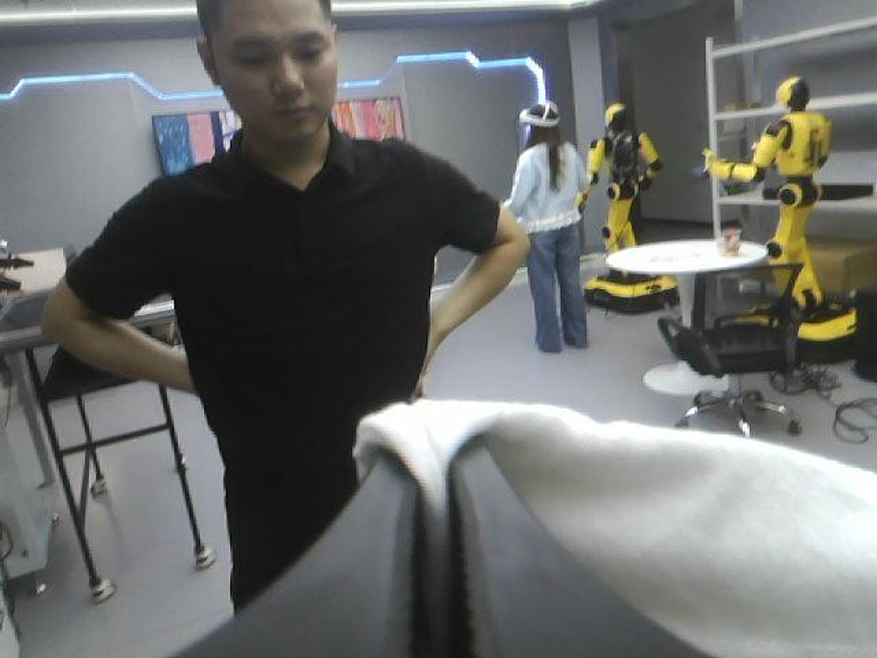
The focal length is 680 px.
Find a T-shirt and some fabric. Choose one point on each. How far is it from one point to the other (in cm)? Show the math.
T-shirt: at (296, 287), depth ≈ 92.9 cm
Fabric: at (552, 259), depth ≈ 394.2 cm
Difference in the image plane ≈ 90.7 cm
Depth difference = 394.2 - 92.9 = 301.3 cm
Straight-line distance = √(difference in the image plane² + depth difference²) = √(90.7² + 301.3²) = 314.7 cm
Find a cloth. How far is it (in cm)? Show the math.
Location: (543, 209)
Edges: (514, 179), (577, 195)
Size in the image = √((577 - 514)² + (195 - 179)²) = 65 px
Real size ≈ 36.3 cm
Distance from the camera = focal length · real size / size in the image = 680 · 36.3 / 65 = 379.8 cm
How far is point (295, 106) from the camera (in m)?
0.830
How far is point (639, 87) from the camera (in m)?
5.651
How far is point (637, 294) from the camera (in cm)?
445.2
